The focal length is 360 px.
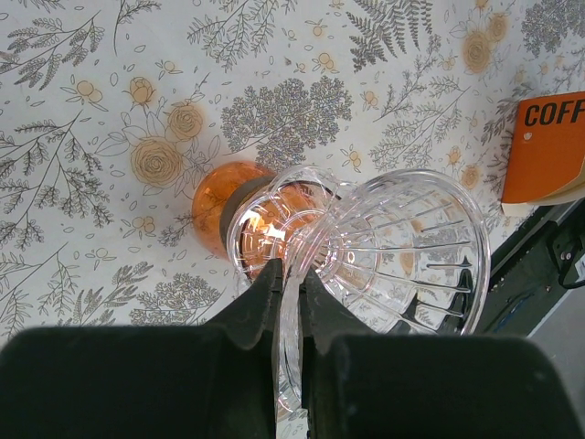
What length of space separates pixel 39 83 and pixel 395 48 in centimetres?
31.3

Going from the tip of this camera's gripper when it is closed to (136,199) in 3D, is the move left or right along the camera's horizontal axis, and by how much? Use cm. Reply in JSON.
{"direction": "left", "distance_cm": 12.6}

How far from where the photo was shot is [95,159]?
27.2 centimetres

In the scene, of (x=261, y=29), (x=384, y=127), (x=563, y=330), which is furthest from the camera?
(x=563, y=330)

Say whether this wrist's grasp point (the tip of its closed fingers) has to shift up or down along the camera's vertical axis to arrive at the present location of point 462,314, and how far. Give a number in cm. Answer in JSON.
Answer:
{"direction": "down", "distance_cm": 2.4}

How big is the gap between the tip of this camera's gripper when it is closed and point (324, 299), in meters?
0.049

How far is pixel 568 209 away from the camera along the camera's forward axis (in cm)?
52.0

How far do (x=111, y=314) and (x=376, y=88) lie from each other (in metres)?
0.323

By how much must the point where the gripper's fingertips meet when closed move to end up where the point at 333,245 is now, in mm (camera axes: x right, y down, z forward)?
(24, -6, 54)

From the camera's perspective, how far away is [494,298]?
487mm

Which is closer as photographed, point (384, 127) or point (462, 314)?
point (462, 314)

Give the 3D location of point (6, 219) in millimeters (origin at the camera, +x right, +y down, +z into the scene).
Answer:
(-209, -2, 257)

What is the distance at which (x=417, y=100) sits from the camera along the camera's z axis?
1.247ft

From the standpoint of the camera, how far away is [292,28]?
12.38 inches

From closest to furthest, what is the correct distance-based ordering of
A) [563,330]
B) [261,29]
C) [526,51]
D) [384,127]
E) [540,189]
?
[261,29]
[384,127]
[540,189]
[526,51]
[563,330]

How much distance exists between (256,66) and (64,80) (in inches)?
5.80

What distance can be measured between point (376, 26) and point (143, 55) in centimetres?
21.9

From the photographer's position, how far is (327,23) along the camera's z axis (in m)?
0.326

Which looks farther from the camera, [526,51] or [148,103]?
[526,51]

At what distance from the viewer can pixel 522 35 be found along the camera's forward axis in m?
0.424

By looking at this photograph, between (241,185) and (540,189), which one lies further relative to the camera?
(540,189)

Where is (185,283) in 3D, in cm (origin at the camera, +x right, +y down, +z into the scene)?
(-9.6, 5.3, 31.6)

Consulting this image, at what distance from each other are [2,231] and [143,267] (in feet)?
0.331

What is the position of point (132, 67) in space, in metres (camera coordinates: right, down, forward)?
(-0.123, -0.119, 0.271)

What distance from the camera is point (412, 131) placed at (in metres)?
0.384

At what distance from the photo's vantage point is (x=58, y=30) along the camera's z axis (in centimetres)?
24.9

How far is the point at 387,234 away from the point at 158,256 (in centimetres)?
20.4
